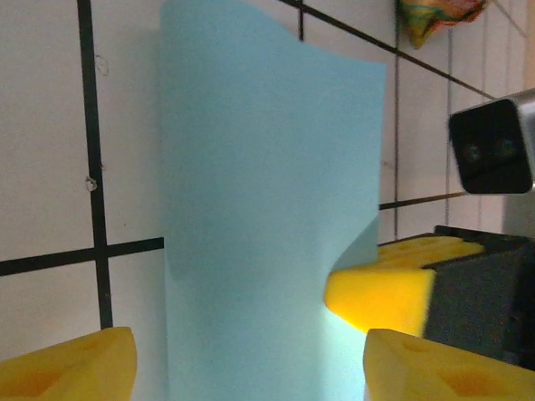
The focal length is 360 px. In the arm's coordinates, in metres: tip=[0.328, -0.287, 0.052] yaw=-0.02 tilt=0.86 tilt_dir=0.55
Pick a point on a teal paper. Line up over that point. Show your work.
Teal paper: pixel (272, 121)
Where the gripper would land: (162, 309)
Gap right in the image: about 0.040 m
Gap up in the image: about 0.068 m
Image right, in the arm's axes = (cos(yaw), sin(yaw)) = (cos(-0.02), sin(-0.02)) = (1.000, -0.020)
Image up, in the arm's axes = (-sin(yaw), cos(yaw)) = (0.020, 1.000)
Move = gap right * image right + gap up * image up = 0.040 * (1.000, -0.020) + 0.068 * (0.020, 1.000) = (0.041, 0.067) m
Target = tip + move = (0.328, -0.287) + (0.041, 0.067) = (0.369, -0.220) m
Length of the move = sqrt(0.041^2 + 0.067^2) = 0.079 m
Lined up before the move (within 0.02 m)? 0.079 >= 0.02, so no
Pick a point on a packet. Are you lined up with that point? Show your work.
Packet: pixel (427, 14)
Where the gripper would land: (162, 309)
Gap right in the image: about 0.172 m
Gap up in the image: about 0.153 m
Image right, in the arm's axes = (cos(yaw), sin(yaw)) = (cos(-0.02), sin(-0.02)) = (1.000, -0.020)
Image up, in the arm's axes = (-sin(yaw), cos(yaw)) = (0.020, 1.000)
Move = gap right * image right + gap up * image up = 0.172 * (1.000, -0.020) + 0.153 * (0.020, 1.000) = (0.175, 0.150) m
Target = tip + move = (0.328, -0.287) + (0.175, 0.150) = (0.503, -0.137) m
Length of the move = sqrt(0.175^2 + 0.150^2) = 0.230 m
Lined up (within 0.02 m)? 0.230 >= 0.02, so no
